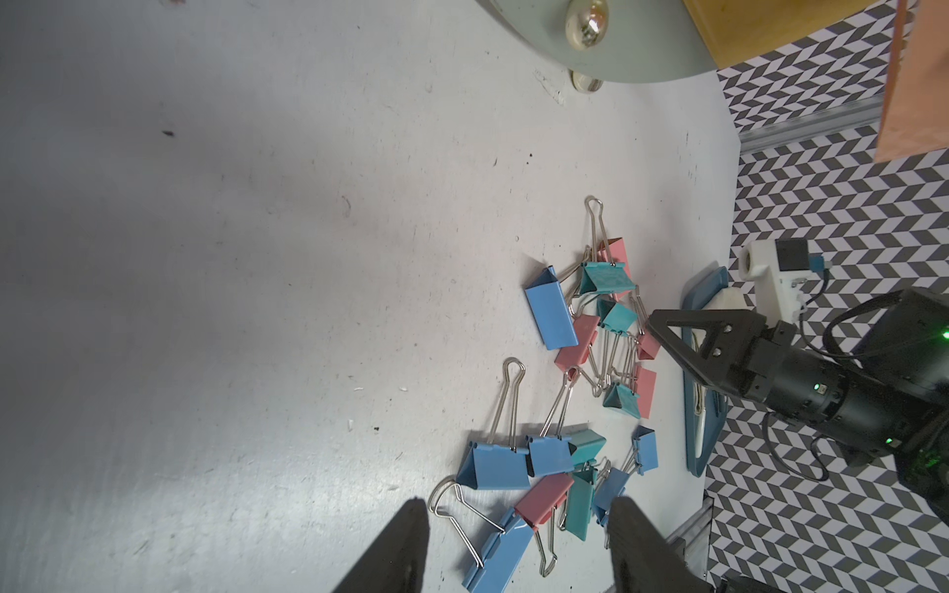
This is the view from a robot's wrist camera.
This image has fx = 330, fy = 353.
the pink clip at pixel [545, 497] horizontal offset from tool tip (m; use signs: + is right) = 0.03
end effector tip to the blue clip at pixel [545, 295] distance (m) = 0.16
camera depth of the pink clip at pixel [545, 497] (m) = 0.26
